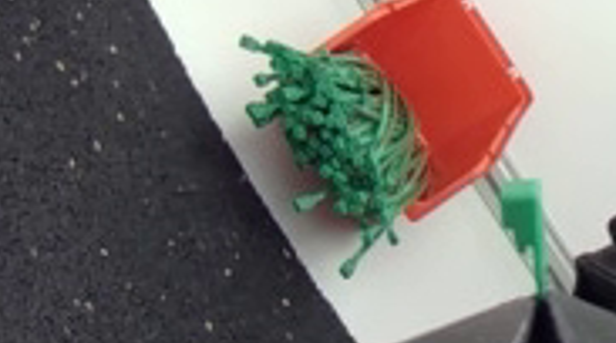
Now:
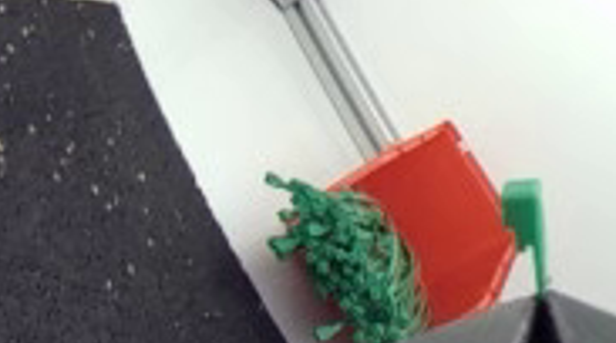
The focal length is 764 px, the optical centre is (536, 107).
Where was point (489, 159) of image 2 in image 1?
[496, 15]
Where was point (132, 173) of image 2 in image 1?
[103, 46]
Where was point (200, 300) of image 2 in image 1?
[174, 174]
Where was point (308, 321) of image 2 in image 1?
[288, 190]
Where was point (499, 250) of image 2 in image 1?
[501, 116]
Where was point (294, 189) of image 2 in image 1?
[272, 52]
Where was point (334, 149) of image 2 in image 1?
[333, 6]
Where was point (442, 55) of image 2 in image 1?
out of view
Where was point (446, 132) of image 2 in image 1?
out of view
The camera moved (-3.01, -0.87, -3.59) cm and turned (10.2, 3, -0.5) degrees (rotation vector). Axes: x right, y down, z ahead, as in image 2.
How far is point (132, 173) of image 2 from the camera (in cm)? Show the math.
Same point in image 1: (103, 46)
Lens distortion: too large to triangulate
Depth by eye ≈ 43.3 cm
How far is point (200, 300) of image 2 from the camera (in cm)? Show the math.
Same point in image 1: (174, 174)
Lens distortion: too large to triangulate
Depth by eye ≈ 42.8 cm
